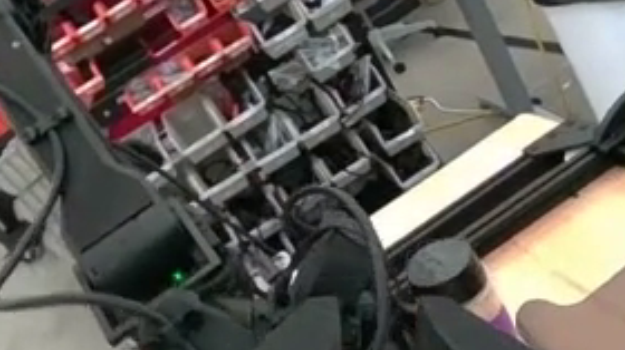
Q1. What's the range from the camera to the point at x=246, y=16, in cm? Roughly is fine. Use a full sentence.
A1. The point at x=246, y=16 lies at roughly 210 cm from the camera.

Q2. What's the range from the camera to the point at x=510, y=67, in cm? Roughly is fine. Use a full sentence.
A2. The point at x=510, y=67 lies at roughly 263 cm from the camera.

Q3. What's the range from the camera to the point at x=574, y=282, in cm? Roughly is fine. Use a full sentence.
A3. The point at x=574, y=282 lies at roughly 53 cm from the camera.

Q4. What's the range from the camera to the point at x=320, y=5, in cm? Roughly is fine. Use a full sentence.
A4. The point at x=320, y=5 lies at roughly 214 cm from the camera.

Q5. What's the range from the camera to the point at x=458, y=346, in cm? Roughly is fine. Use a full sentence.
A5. The point at x=458, y=346 lies at roughly 9 cm from the camera.

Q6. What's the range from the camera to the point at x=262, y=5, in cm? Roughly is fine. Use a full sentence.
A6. The point at x=262, y=5 lies at roughly 207 cm from the camera.

